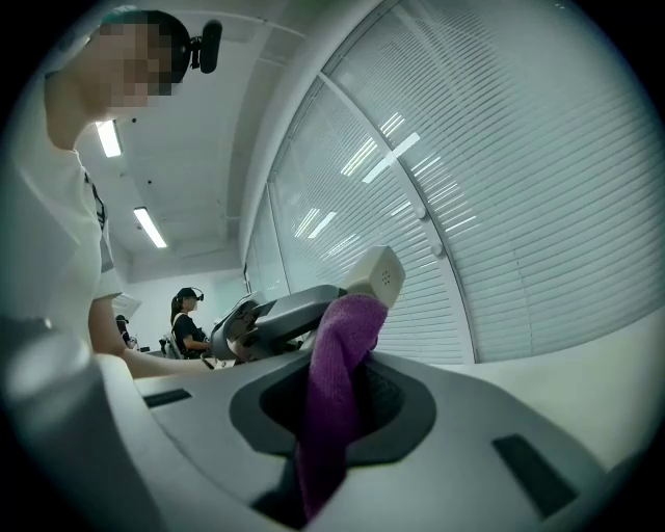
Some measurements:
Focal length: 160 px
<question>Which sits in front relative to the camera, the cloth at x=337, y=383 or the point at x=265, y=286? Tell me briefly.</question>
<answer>Closer: the cloth at x=337, y=383</answer>
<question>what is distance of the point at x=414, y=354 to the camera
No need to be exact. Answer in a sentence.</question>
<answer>I'd estimate 47 centimeters.</answer>
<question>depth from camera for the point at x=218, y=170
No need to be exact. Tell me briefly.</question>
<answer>About 195 centimeters.</answer>
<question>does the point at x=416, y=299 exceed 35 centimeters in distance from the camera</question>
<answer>yep</answer>
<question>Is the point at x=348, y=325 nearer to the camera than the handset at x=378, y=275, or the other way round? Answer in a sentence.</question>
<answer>The point at x=348, y=325 is nearer.</answer>
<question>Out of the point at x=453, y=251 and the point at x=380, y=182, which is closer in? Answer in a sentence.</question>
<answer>The point at x=453, y=251 is the nearer one.</answer>
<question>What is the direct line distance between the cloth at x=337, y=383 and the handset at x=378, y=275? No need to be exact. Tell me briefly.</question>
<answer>Roughly 9 centimeters in a straight line.</answer>
